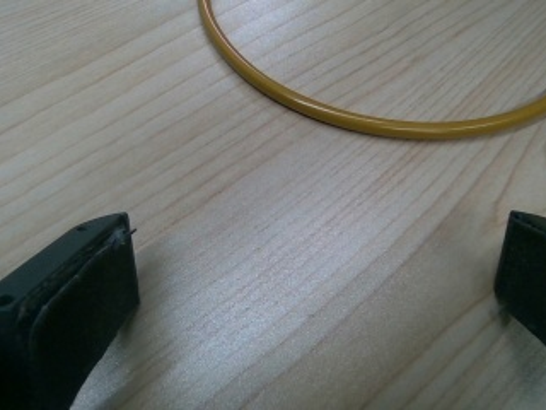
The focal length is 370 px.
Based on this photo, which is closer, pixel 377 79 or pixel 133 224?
pixel 133 224

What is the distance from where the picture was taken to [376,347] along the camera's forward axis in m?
0.10

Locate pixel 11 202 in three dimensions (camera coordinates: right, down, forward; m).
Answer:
(-0.081, -0.001, 0.115)

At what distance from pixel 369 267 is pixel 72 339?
7.4 cm

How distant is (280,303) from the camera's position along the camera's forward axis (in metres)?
0.10

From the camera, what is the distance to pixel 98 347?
0.242 ft

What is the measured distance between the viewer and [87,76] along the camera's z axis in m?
0.14

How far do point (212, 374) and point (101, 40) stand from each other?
0.13m

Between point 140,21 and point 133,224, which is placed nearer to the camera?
point 133,224

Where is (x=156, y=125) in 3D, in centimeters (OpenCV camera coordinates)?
(-4.0, -2.7, 12.6)

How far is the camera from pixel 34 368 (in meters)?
0.06

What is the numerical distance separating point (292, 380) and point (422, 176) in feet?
0.23

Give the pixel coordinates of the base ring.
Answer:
(401,123)

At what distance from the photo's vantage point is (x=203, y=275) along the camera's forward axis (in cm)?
10.4

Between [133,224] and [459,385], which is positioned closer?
[459,385]

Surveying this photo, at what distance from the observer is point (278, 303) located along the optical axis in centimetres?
10.0

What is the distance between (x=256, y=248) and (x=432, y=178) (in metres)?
0.06

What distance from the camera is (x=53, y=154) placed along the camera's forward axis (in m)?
0.12
